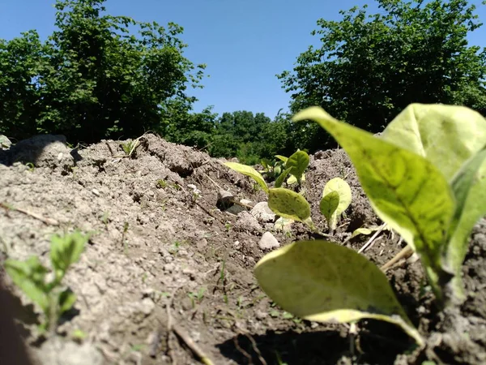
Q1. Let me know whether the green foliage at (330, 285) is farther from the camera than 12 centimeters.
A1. yes

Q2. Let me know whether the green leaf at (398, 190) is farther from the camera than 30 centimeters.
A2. no

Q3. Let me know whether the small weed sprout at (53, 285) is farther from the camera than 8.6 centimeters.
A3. yes

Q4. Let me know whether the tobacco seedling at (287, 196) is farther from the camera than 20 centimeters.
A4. yes

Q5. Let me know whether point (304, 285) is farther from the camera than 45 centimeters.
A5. no

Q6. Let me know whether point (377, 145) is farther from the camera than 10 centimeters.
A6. yes

